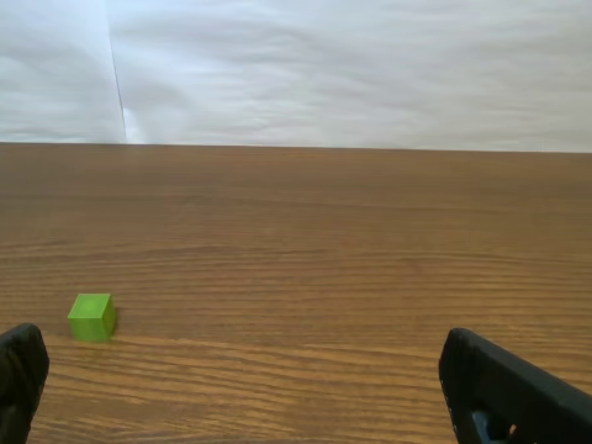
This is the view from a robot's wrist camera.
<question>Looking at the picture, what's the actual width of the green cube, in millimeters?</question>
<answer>35</answer>
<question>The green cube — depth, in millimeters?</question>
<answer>310</answer>
